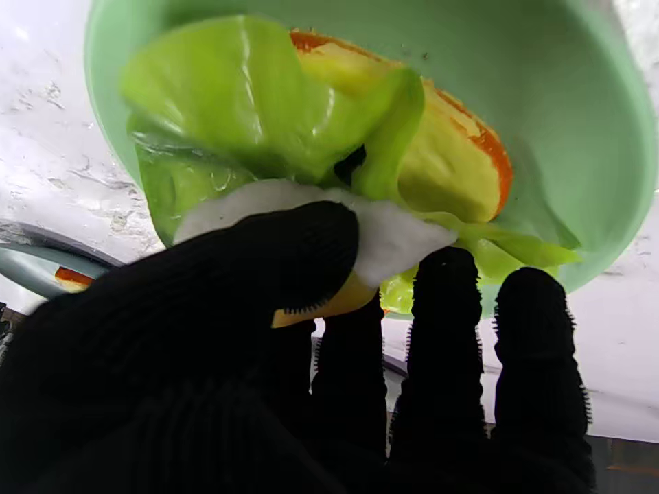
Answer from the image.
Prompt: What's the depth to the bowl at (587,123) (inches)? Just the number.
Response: 3.6

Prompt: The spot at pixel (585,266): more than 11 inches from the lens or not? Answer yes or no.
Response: No

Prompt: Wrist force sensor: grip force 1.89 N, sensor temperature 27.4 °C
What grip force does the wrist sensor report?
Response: The wrist sensor reports a grip force of 1.89 N.

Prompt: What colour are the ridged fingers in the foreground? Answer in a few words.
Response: They are black.

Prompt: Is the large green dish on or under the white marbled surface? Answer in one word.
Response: On

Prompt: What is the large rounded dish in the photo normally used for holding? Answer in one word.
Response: Food

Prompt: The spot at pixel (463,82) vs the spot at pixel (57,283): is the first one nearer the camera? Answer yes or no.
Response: Yes

